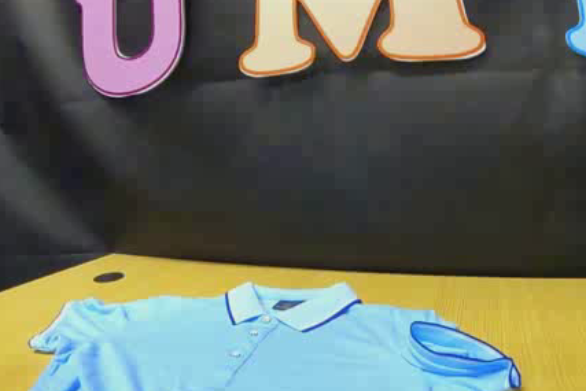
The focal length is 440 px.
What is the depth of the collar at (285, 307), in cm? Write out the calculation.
True size ≈ 15.0 cm
Opposite edges: (227, 307), (347, 307)
Size in pixels = 347 − 227 = 120 px
Distance from the camera = focal length × true size ÷ size in pixels = 440 × 15.0 ÷ 120 = 55.0 cm
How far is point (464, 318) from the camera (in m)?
0.471
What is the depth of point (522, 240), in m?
0.598
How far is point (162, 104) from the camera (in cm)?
66.5
